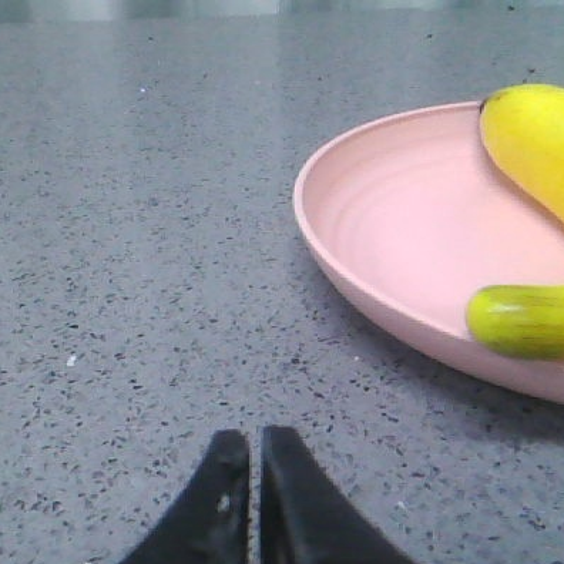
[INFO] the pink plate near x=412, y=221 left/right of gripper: Right.
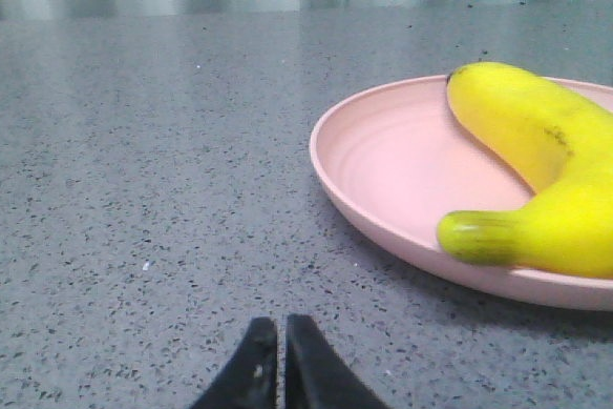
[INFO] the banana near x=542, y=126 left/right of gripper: Right.
